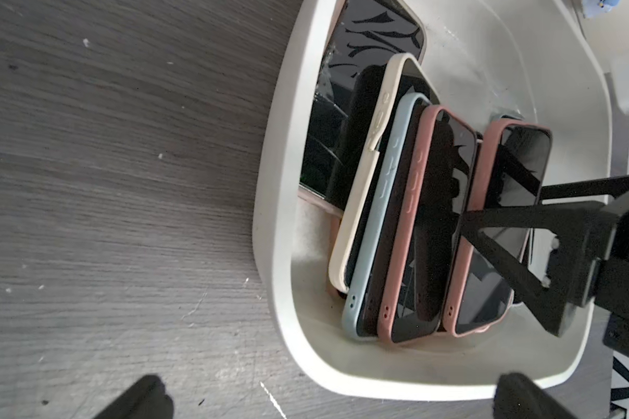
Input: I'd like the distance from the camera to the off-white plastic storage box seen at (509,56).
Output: ~33 centimeters.
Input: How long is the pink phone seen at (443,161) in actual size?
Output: ~14 centimeters.
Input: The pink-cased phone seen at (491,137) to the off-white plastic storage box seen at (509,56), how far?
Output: ~15 centimeters.
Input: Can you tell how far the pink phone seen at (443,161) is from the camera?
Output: ~23 centimeters.
